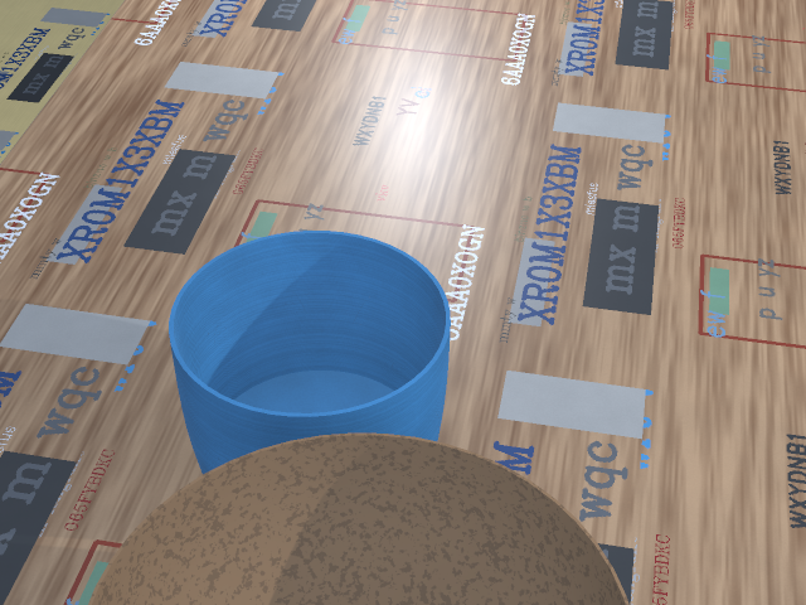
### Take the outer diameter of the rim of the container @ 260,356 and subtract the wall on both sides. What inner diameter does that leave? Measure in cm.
10.4

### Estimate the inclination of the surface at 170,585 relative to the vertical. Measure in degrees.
18

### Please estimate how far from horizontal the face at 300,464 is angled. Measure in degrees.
86

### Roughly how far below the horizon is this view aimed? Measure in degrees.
41

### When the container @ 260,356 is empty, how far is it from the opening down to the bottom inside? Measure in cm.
7.4

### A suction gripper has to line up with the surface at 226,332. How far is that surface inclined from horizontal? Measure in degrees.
87

